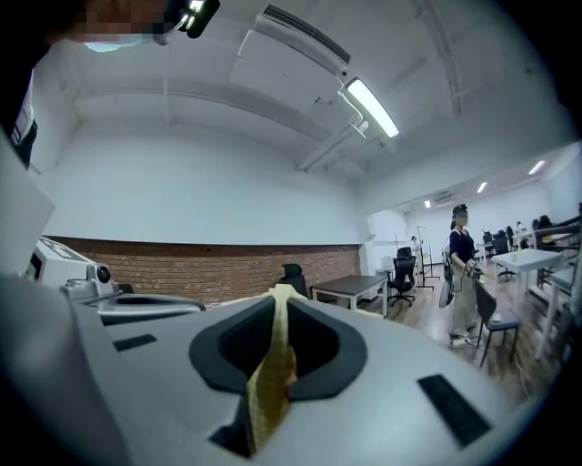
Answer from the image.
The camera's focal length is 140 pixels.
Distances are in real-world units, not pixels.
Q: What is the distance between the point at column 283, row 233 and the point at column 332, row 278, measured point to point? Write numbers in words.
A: one hundred thirty centimetres
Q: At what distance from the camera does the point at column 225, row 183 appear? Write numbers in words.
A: one hundred fifty-two centimetres
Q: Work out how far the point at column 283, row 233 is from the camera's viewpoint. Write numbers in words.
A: one hundred eighty-two centimetres
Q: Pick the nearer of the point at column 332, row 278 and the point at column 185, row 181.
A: the point at column 185, row 181
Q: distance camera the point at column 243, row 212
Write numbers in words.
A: one hundred fifty-eight centimetres
